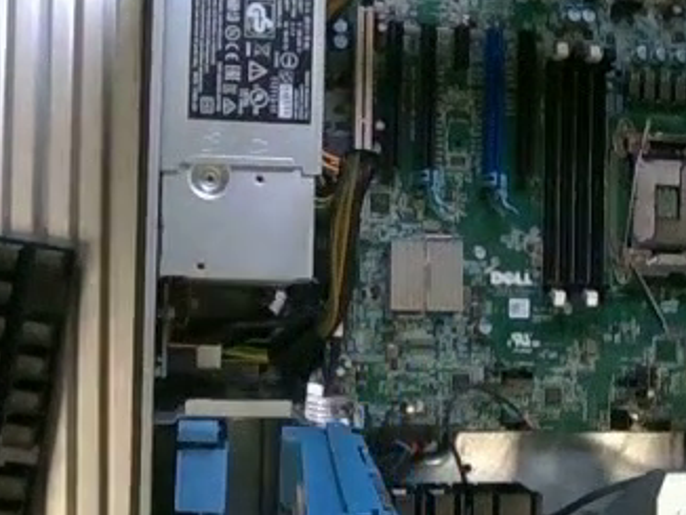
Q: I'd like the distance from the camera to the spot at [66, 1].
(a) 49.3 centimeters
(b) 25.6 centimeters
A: a
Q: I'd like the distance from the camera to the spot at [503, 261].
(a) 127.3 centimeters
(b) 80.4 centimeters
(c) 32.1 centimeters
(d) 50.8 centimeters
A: d
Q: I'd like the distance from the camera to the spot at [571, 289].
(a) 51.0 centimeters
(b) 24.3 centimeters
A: a
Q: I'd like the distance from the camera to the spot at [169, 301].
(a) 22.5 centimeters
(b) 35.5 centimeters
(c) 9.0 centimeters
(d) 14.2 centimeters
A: b
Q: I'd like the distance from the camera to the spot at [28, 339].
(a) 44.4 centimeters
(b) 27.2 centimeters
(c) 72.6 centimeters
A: a
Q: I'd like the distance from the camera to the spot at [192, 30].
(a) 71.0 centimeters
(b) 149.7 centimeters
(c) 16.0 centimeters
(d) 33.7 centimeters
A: d
